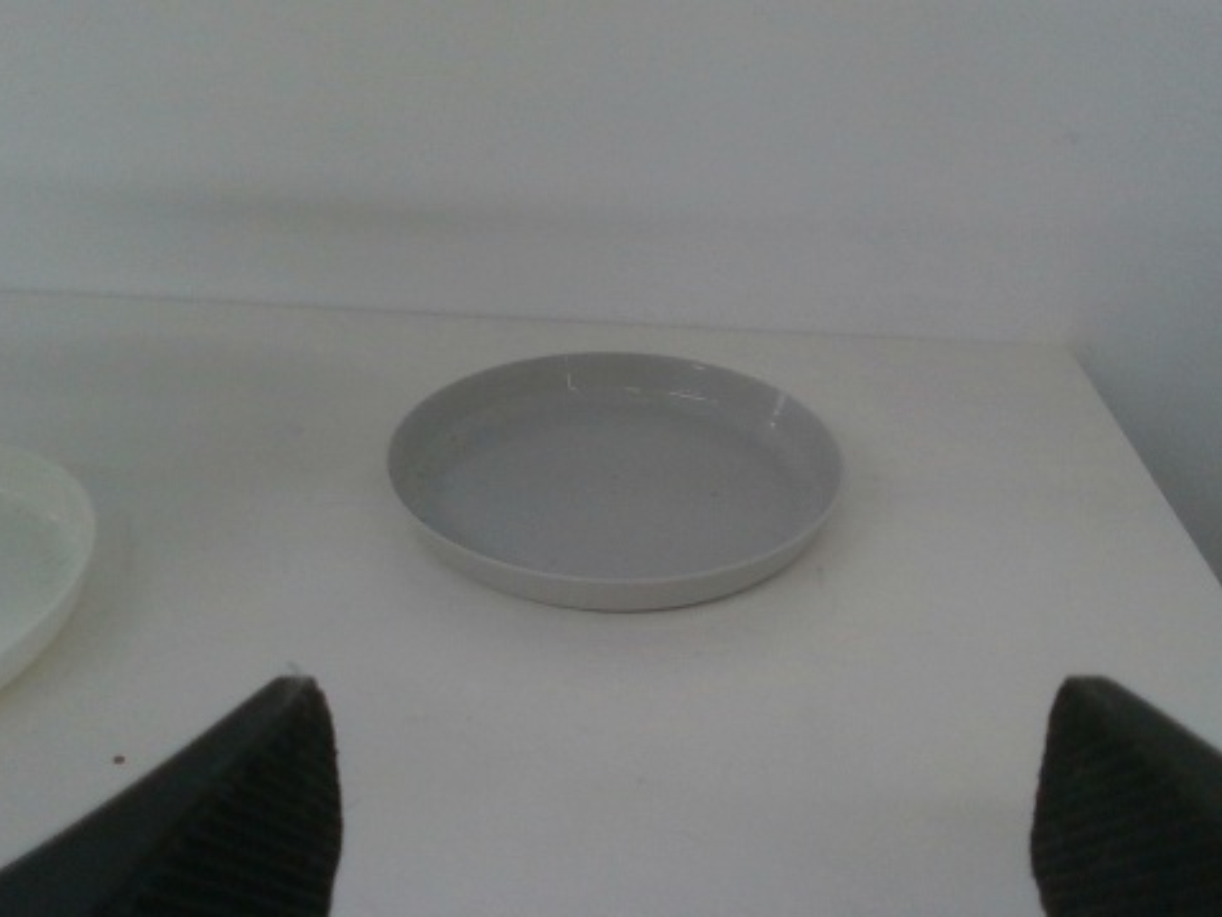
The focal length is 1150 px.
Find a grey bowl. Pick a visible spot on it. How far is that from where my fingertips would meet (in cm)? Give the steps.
Where the fingertips would meet: at (683, 775), depth ≈ 11.9 cm
Grey bowl: at (619, 480), depth ≈ 47.7 cm
Forward = object depth - fingertip depth = 47.7 - 11.9 = 35.8 cm
Right of the fingertips ≈ -0.4 cm
Down from the fingertips ≈ -2.6 cm
Straight-line distance = √(forward² + right² + down²) = √(35.8² + (-0.4)² + (-2.6)²) = 35.9 cm
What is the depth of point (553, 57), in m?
0.562
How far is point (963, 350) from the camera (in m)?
0.620
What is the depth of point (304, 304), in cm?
63.5
